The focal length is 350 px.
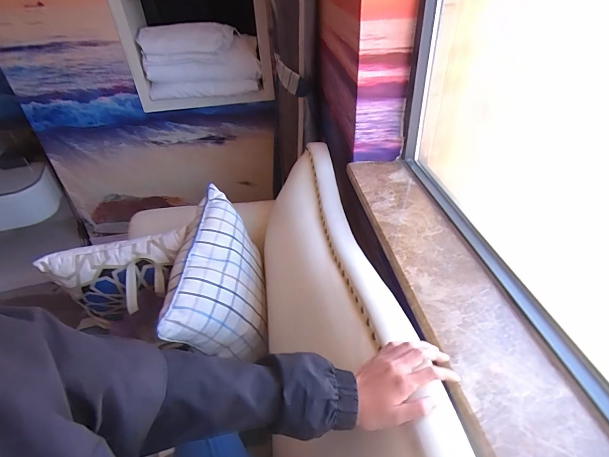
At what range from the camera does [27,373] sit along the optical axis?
0.825 ft

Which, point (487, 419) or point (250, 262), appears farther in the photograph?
point (250, 262)

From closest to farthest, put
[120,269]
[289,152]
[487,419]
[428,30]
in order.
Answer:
[487,419]
[428,30]
[120,269]
[289,152]

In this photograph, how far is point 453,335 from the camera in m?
0.569

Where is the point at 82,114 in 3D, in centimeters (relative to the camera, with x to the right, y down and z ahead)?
(-102.1, -52.5, 162.9)

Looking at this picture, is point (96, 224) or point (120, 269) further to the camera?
point (96, 224)

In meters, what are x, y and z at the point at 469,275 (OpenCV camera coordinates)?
(0.312, 0.089, 0.670)

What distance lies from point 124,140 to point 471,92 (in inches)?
59.83

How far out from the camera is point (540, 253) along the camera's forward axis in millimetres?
1250

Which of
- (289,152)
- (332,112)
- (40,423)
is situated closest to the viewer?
(40,423)

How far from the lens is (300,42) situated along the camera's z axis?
1233 millimetres

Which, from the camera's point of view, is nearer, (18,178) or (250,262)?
(250,262)

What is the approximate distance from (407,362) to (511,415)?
16.3cm

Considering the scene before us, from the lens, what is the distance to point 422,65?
837mm

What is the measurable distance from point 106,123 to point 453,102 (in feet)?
4.946

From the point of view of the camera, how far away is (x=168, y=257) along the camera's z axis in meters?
0.972

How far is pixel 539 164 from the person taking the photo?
1.263 metres

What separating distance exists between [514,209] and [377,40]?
84.1cm

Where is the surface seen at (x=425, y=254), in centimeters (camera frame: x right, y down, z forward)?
(24.5, 5.2, 71.4)

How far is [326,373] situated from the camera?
43.6 centimetres

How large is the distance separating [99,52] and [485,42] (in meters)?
1.497

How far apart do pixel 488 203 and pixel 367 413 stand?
1.085 meters

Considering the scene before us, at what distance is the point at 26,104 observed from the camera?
159.2cm
